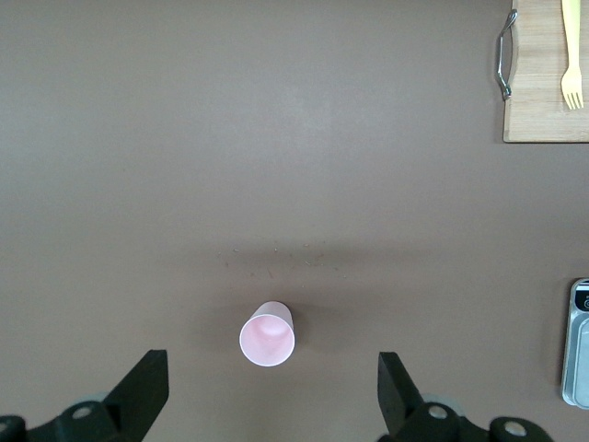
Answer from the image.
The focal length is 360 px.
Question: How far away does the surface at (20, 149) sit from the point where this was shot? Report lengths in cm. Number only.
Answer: 55.4

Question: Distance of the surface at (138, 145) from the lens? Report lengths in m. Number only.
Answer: 0.544

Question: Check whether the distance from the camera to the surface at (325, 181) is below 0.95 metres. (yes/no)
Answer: yes

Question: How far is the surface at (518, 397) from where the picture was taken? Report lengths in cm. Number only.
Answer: 57.5

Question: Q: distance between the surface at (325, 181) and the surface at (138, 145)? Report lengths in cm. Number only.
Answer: 29.2

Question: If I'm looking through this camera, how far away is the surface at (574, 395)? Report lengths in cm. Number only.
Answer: 54.1

